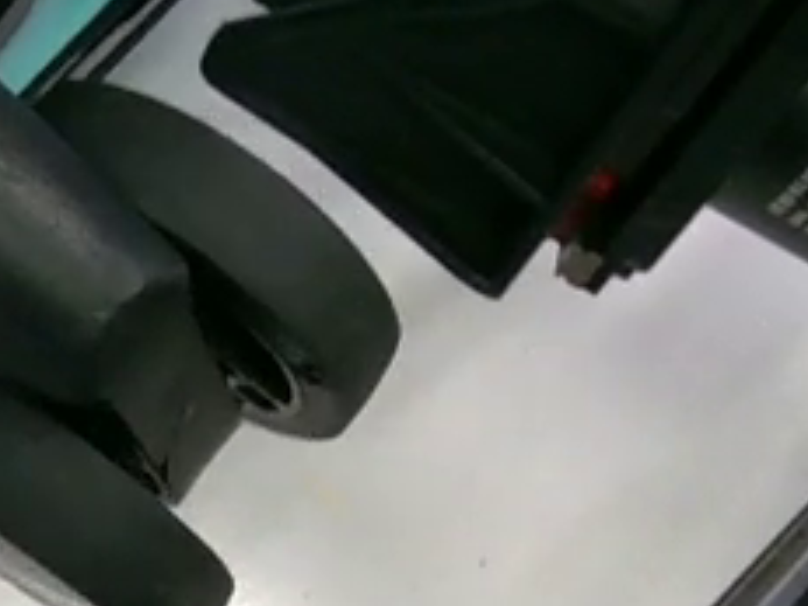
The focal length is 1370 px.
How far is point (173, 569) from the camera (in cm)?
14.4
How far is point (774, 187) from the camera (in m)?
0.264
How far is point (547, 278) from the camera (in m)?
0.462
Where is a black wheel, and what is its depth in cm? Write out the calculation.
Pixel: (295, 317)
Opposite edges: (146, 99), (356, 413)
Size in pixels = √((356 − 146)² + (413 − 99)²) = 378 px
True size ≈ 4.3 cm
Distance = focal length × true size / size in pixels = 1370 × 4.3 / 378 = 15.6 cm
